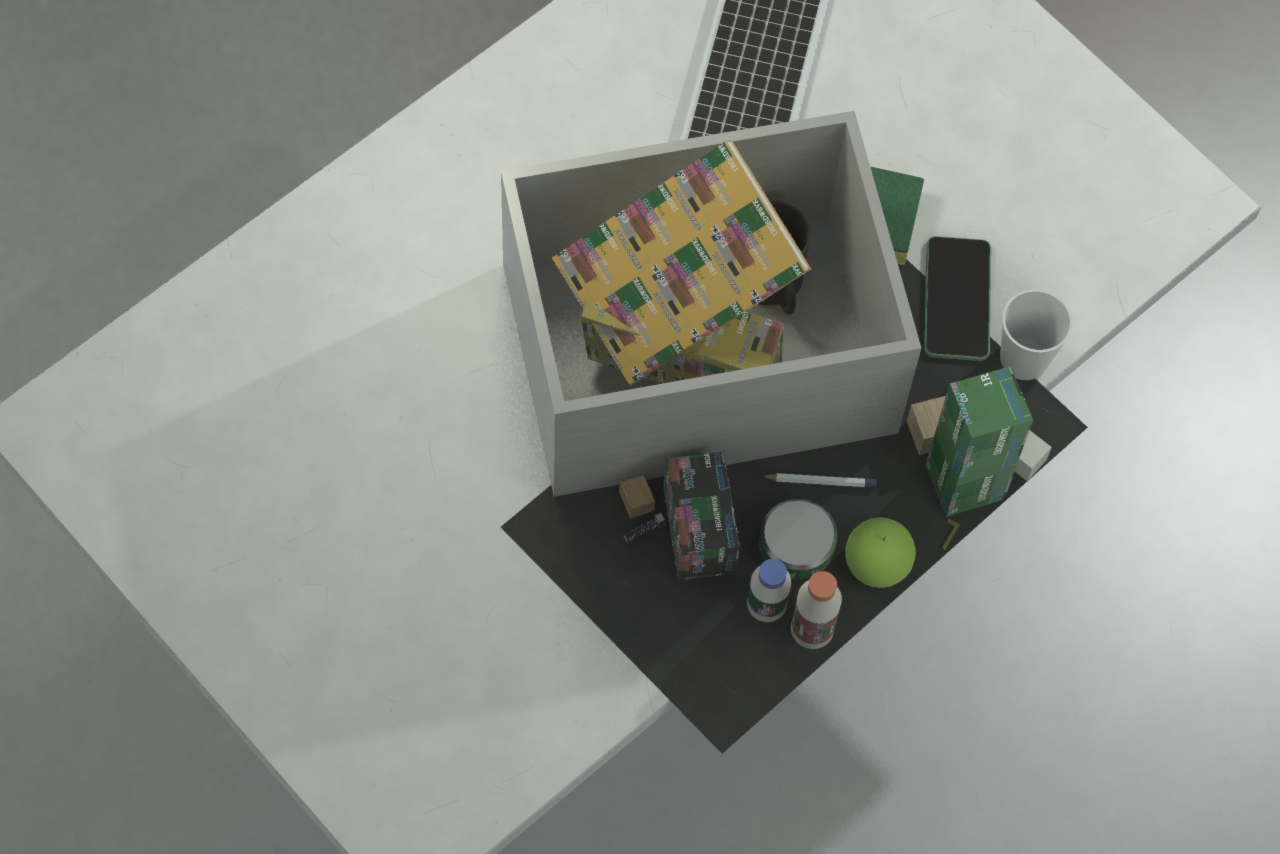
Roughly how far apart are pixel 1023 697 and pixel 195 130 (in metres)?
1.452

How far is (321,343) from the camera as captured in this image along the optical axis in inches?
131.79

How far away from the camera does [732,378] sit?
10.173ft

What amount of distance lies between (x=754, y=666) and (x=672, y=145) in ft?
1.904

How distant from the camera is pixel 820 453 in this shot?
3309 mm

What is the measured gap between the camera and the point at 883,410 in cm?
325.4

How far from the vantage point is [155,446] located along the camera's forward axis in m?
3.287

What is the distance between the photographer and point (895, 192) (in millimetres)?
3414

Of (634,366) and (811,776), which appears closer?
(634,366)

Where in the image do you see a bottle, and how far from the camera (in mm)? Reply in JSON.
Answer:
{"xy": [769, 591], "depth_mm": 3154}

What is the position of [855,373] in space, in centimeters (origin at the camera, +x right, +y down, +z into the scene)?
(23.2, -5.8, 314.6)

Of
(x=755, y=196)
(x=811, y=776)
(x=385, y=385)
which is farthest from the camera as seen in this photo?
(x=811, y=776)

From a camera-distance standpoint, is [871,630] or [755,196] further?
[871,630]

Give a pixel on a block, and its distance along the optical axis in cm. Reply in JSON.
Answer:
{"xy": [637, 496], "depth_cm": 324.9}

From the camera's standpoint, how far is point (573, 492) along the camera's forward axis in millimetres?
3278

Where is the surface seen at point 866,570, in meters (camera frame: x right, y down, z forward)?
(0.248, 0.157, 3.194)

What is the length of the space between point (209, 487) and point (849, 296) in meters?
0.768

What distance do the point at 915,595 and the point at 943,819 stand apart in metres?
0.319

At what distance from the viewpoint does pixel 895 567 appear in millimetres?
3190
